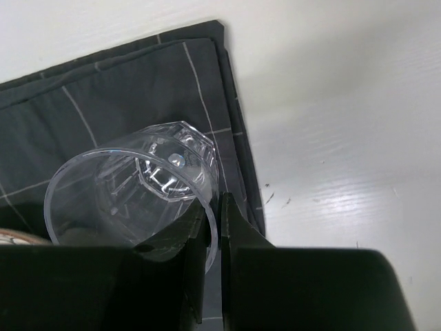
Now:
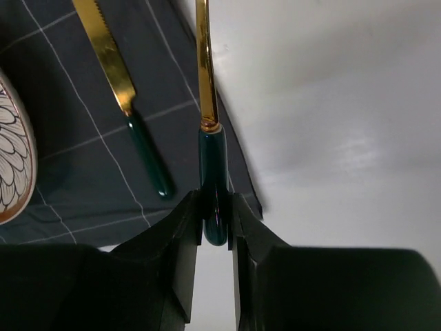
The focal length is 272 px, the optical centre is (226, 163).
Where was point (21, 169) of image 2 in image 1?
out of view
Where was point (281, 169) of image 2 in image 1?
out of view
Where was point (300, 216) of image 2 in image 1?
out of view
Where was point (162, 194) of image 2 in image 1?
out of view
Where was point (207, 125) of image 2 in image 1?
moved
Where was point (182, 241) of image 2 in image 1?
on the gripper
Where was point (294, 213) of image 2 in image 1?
out of view
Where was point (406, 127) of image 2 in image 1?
out of view
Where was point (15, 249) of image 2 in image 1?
on the gripper
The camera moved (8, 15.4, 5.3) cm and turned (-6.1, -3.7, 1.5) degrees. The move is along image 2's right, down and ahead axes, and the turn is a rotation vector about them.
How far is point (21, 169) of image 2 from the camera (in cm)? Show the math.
Match in image 1: out of view, so can't triangulate
Estimated depth ≈ 24.6 cm
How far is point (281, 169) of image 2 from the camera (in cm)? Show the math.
Match in image 1: out of view, so can't triangulate
Estimated depth ≈ 22.2 cm
